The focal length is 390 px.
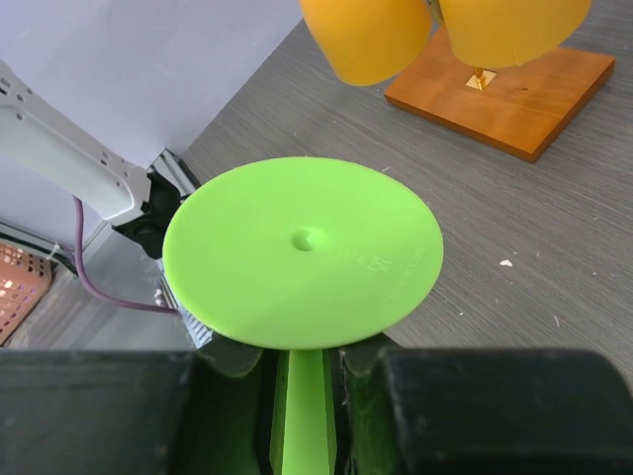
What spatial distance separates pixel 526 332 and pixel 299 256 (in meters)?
0.305

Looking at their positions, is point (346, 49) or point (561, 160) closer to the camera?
point (346, 49)

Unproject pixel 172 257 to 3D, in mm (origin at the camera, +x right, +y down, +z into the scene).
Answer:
(-35, 4, 99)

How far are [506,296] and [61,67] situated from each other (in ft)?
2.391

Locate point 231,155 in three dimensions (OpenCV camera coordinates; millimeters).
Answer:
(-136, -148, 667)

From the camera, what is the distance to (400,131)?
49.3 cm

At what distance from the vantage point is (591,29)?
0.411 m

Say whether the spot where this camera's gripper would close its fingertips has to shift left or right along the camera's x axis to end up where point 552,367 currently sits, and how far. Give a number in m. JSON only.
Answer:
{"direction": "right", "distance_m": 0.023}

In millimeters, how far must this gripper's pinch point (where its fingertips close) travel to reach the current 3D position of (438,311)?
264

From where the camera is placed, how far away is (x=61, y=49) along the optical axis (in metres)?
0.615

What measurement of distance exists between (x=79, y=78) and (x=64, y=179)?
1.177ft

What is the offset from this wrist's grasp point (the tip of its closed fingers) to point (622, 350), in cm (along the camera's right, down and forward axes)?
(23.9, 6.5, 14.3)

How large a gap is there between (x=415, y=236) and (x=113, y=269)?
72.3 cm

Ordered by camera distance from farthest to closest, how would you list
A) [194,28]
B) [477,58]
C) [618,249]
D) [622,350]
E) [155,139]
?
[155,139] → [194,28] → [618,249] → [622,350] → [477,58]

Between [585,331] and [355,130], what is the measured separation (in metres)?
0.357

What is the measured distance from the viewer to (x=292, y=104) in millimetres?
635

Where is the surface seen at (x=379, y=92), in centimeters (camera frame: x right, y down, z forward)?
(9.5, -20.9, 54.1)

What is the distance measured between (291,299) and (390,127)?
1.496ft

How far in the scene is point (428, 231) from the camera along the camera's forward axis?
4.21 inches

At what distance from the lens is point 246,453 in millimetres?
65

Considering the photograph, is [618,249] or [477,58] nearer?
[477,58]

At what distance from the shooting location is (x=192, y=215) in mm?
109

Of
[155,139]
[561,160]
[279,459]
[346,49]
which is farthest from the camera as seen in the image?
[155,139]

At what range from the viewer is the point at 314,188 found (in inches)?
4.71

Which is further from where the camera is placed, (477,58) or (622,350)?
(622,350)

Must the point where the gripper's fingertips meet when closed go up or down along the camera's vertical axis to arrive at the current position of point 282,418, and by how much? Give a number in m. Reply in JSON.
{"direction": "down", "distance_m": 0.030}

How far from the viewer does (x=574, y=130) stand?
377 millimetres
